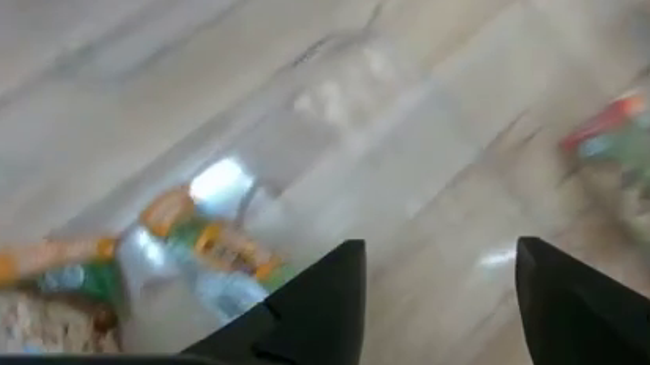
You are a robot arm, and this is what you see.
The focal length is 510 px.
The z-distance from the camera to pixel (630, 142) is 217 mm.
Relative to the camera, pixel (436, 30) sits at a depth of 234 mm.
Measured from the camera, pixel (216, 172) is 212 mm away.
The camera is separated from pixel (365, 87) by 225 mm.
The camera's distance to pixel (435, 309) comes out to 215 mm.
In camera coordinates, pixel (391, 151) has a depth of 222 mm.
The depth of pixel (177, 112) is 214 mm.
